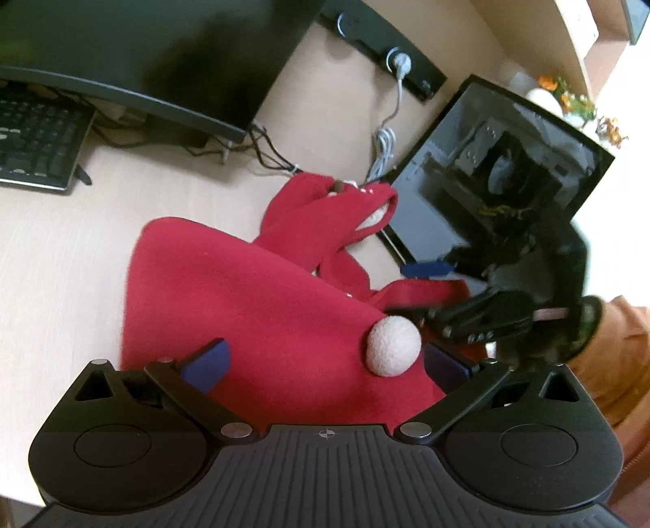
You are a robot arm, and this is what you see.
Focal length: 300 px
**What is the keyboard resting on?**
The light-coloured desk.

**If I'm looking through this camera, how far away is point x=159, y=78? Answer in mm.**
235 mm.

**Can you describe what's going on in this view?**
A dark gripper is held over a light-coloured desk where a red fabric item with a white pom-pom lies. A screen and keyboard are at the upper left, and a dark glossy panel leans at the right. Someone in an orange-brown sleeve is at the right edge, near another dark gripper-like device.

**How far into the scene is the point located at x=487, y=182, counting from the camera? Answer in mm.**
480 mm.

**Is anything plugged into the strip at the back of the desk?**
Yes, a white plug.

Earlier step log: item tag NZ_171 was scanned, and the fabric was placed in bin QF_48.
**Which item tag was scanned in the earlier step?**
NZ_171

